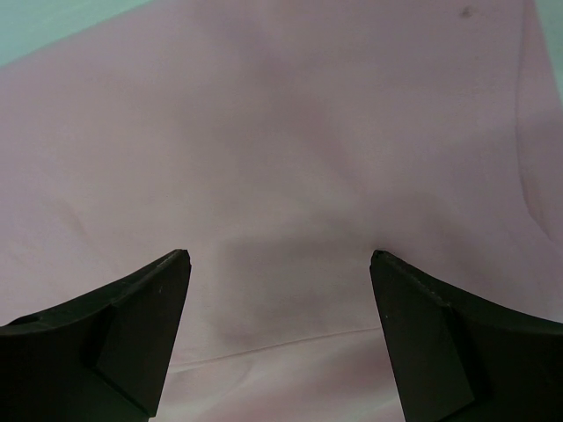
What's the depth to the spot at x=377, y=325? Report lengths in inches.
Roughly 7.0 in
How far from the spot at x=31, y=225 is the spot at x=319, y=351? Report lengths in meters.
Roughly 0.173 m
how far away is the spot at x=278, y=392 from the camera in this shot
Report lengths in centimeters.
Roughly 19.1 cm
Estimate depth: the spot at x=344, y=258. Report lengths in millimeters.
Roughly 174 mm
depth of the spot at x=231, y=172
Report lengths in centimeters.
Roughly 17.2 cm
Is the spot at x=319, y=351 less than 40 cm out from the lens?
Yes
